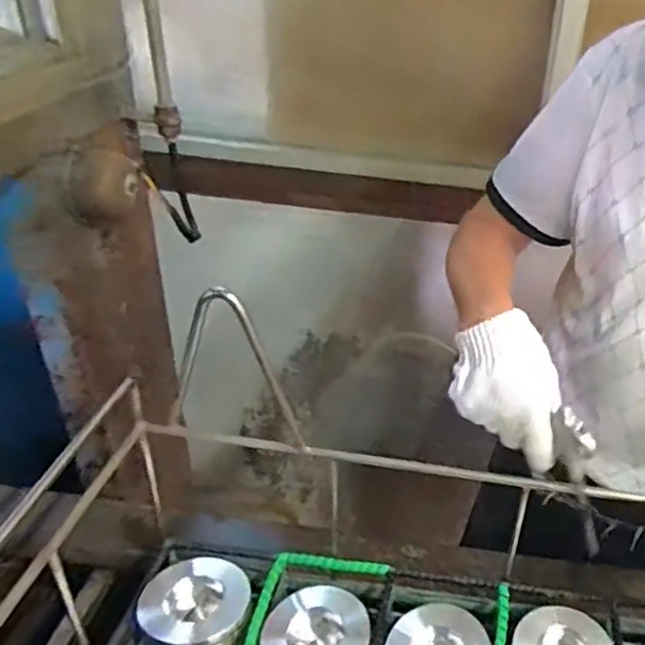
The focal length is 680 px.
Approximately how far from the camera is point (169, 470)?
1.115m

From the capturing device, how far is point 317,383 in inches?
51.91

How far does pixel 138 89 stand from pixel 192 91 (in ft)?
0.855

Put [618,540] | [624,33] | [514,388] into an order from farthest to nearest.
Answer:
1. [618,540]
2. [624,33]
3. [514,388]

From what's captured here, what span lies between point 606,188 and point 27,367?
0.705 meters

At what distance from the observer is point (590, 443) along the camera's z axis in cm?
59.8

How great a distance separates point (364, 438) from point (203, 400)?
1.012 feet

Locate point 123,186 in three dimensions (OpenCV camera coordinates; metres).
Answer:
(-0.206, -0.145, 0.827)

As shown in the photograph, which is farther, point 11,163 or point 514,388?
point 11,163

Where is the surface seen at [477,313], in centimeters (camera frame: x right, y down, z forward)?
(15.8, -0.8, 67.2)

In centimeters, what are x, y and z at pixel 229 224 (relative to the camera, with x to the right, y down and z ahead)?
(-13.3, -14.7, 113.6)

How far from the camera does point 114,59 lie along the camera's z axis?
853 mm

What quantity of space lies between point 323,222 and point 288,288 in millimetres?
132

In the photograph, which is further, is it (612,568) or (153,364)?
(153,364)

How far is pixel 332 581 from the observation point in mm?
804

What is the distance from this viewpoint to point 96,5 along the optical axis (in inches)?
31.90

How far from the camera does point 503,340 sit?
639 millimetres

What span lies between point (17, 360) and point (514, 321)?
585 millimetres

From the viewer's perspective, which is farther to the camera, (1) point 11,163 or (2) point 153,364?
(2) point 153,364

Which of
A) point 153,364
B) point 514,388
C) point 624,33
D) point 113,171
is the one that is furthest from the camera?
point 153,364

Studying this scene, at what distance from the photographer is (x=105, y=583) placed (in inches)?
34.39

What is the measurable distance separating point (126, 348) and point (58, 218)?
0.677 ft

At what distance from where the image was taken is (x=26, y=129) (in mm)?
731
